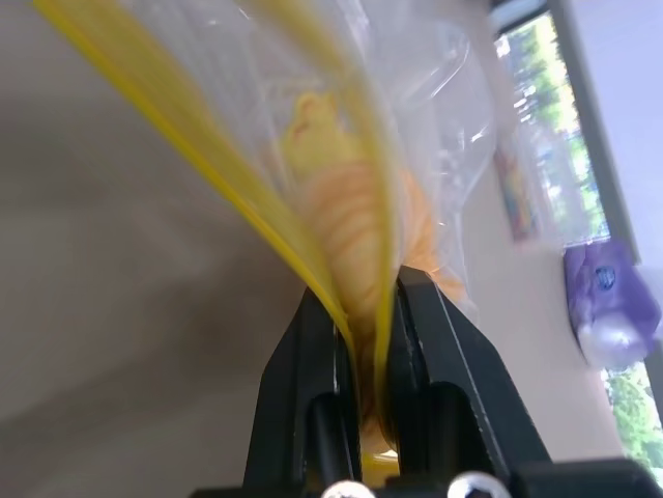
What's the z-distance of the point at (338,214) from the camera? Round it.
roughly 3 in
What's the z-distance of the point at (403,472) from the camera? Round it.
roughly 3 in
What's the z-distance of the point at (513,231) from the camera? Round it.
roughly 13 in
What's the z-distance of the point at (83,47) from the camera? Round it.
roughly 3 in
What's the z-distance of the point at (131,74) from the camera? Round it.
roughly 3 in
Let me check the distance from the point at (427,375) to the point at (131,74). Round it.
roughly 3 in
